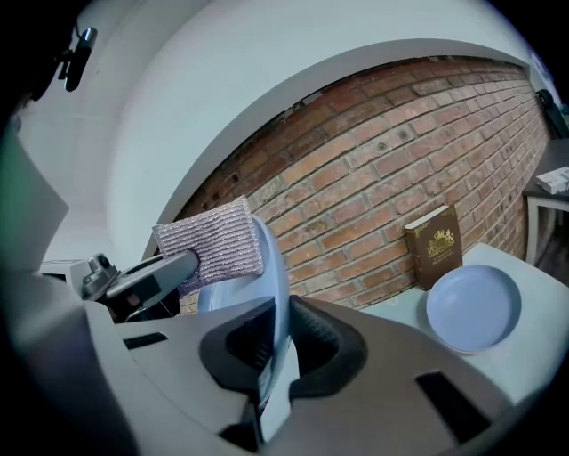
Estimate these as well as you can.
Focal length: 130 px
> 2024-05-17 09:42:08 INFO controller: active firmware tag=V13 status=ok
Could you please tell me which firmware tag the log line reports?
The log line reports the firmware tag V13.
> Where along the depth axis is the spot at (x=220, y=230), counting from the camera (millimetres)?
133 millimeters.
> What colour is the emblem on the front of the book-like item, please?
Gold.
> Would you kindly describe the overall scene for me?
A wide, rounded view from a gripper shows it holding a light blue dish, with a textured pinkish-grey pad held against it by another gripper. Nearby, a dark book-like item with gold decoration and another blue dish rest on a pale table. A brick wall framed by white surfaces fills the background.
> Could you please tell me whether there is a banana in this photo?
No, there isn't.
